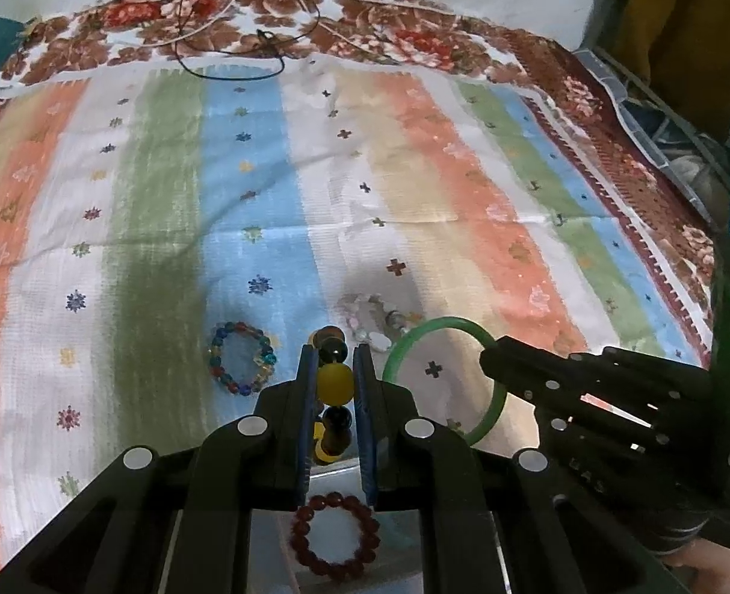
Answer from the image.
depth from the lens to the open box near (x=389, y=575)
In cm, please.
roughly 23.1 cm
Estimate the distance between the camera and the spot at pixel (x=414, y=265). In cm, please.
roughly 39.7 cm
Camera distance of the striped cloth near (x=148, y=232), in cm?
roughly 33.3 cm
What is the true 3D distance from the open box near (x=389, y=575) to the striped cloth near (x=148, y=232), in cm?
roughly 39.1 cm
